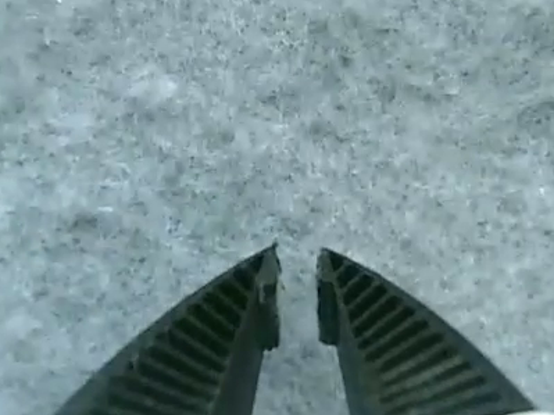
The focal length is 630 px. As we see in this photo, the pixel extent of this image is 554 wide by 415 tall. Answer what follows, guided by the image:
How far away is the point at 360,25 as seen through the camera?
13.3 centimetres

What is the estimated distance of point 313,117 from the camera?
0.441 feet

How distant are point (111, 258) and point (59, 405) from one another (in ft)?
0.111

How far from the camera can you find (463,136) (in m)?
0.130

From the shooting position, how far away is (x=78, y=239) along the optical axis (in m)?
0.142

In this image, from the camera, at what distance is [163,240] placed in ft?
0.456

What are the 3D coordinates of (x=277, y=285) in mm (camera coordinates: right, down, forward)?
(0, 15, 121)

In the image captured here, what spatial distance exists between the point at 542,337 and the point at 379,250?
0.123ft

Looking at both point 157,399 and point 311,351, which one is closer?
point 157,399

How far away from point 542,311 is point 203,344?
70mm

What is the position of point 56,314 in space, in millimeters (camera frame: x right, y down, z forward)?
(-48, 23, 142)

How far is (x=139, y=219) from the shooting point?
0.458 ft

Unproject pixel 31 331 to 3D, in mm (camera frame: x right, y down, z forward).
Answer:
(-53, 27, 143)

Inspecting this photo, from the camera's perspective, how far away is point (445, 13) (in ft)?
0.428

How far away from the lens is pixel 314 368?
0.442ft

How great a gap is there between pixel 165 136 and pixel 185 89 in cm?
1.1

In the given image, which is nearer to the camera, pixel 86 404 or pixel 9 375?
pixel 86 404

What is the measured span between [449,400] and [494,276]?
0.163 ft

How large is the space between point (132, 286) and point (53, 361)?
0.077 feet

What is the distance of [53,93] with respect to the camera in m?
0.142
